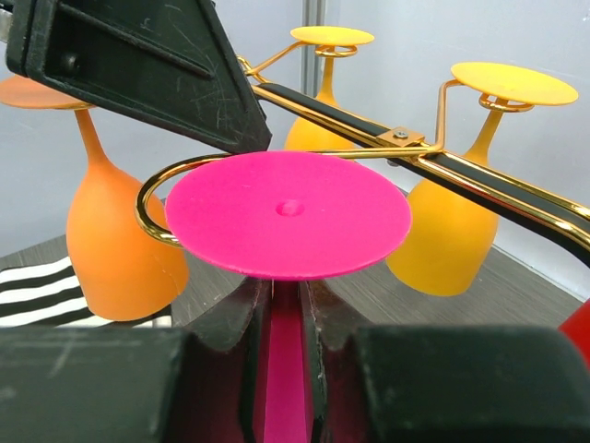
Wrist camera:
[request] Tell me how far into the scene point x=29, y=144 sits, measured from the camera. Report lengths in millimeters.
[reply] 509 millimeters.
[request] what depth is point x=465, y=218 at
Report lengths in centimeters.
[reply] 26.2 centimeters.
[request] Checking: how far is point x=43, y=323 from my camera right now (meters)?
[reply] 0.417 meters.
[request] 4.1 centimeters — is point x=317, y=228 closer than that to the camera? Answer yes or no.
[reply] No.
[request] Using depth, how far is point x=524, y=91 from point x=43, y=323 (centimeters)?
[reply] 51.0 centimeters.
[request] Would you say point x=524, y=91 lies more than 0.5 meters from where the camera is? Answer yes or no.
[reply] No.
